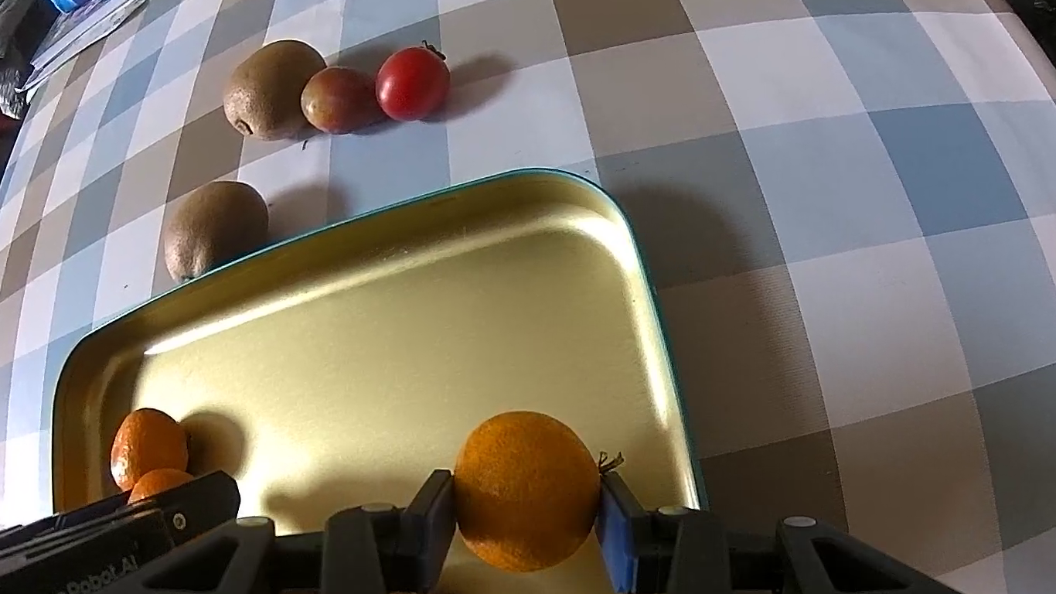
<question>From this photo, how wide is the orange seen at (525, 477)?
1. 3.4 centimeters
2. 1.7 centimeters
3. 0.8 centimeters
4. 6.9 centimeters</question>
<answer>1.</answer>
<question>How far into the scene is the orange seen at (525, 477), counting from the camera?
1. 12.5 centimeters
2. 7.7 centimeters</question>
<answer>1.</answer>
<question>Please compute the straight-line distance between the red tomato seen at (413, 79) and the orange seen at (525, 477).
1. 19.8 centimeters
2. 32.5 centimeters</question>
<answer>1.</answer>
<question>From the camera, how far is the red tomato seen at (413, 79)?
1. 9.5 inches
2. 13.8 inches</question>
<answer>1.</answer>
